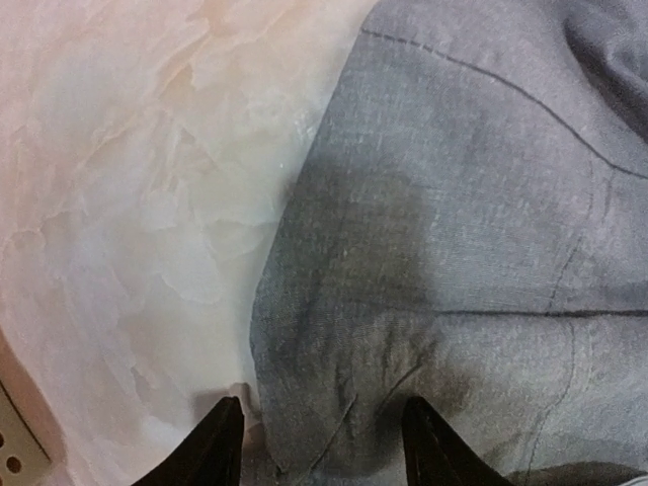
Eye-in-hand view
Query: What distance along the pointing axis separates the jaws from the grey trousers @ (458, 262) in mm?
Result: 21mm
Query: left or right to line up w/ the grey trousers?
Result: right
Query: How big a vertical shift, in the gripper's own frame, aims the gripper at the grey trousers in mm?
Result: 40mm up
